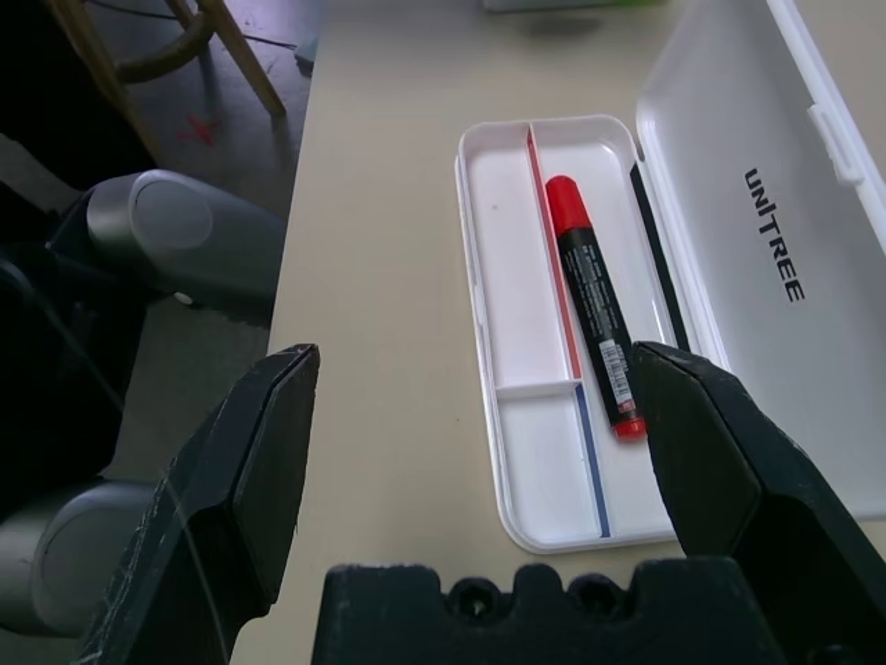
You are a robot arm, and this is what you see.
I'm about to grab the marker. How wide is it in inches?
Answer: 0.7 inches
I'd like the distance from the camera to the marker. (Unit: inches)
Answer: 8.9 inches
